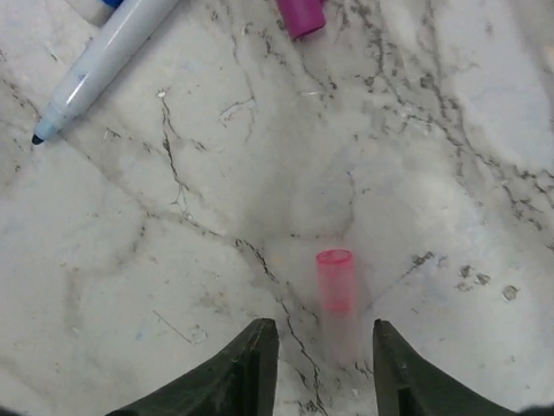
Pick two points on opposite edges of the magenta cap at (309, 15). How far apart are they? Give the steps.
True size ≈ 1.1 cm
Opposite edges: (282, 15), (324, 15)
Apparent size = 324 − 282 = 42 px
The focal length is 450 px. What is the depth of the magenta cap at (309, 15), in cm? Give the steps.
Depth = focal length × true size / apparent size = 450 × 1.1 / 42 = 11.8 cm
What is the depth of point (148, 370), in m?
0.167
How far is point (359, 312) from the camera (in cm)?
16.2
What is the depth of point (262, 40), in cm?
12.9
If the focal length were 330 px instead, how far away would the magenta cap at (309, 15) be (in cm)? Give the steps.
Depth = focal length × true size / apparent size = 330 × 1.1 / 42 = 8.6 cm
